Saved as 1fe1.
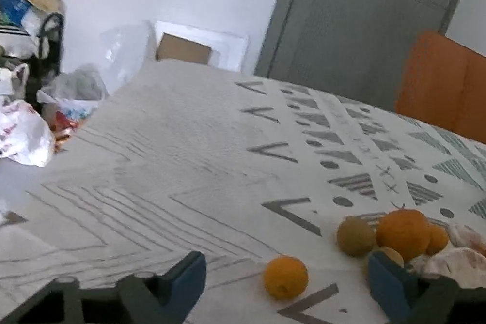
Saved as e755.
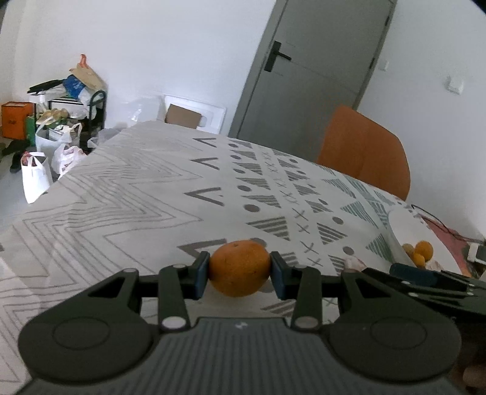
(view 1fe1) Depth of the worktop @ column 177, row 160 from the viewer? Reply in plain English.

Depth: 26.0 centimetres.

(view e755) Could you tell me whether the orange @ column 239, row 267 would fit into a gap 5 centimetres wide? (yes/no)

yes

